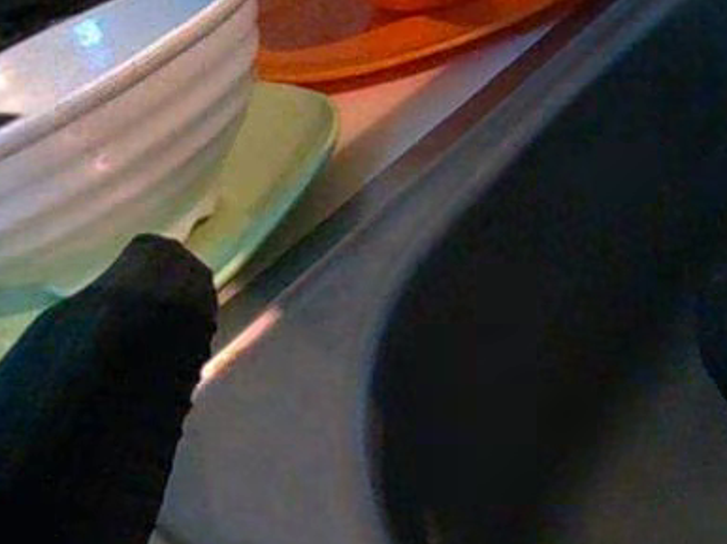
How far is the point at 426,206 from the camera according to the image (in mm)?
252

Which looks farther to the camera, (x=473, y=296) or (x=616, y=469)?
(x=616, y=469)

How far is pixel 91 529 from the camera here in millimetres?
72

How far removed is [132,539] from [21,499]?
1.8 cm

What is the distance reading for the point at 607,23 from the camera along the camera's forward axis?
0.303m

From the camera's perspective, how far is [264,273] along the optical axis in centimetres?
24.7

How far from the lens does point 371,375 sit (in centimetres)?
20.8

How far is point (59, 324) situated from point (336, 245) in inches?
6.77

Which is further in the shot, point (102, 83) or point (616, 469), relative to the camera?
point (616, 469)

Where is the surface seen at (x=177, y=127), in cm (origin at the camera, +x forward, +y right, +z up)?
(20.3, -4.9, 3.9)

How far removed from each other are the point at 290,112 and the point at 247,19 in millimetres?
76

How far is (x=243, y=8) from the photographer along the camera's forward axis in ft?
0.710

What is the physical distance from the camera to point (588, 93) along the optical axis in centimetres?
28.1

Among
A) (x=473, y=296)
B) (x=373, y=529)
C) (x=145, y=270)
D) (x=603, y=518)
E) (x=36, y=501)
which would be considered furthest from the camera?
(x=603, y=518)

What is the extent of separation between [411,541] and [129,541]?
109mm

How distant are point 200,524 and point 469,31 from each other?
0.737ft

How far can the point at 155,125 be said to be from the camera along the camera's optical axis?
19.7 centimetres

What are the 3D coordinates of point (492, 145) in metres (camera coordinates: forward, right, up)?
(0.266, 0.046, 0.046)

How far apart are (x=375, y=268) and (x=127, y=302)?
15.4 cm

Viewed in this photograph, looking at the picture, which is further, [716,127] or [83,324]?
[716,127]

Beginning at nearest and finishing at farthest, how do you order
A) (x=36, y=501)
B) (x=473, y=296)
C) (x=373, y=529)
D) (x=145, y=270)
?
(x=36, y=501) → (x=145, y=270) → (x=373, y=529) → (x=473, y=296)

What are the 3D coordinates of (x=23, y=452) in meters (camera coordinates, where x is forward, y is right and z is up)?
(0.065, -0.028, -0.015)

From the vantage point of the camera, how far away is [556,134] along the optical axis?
0.896 ft
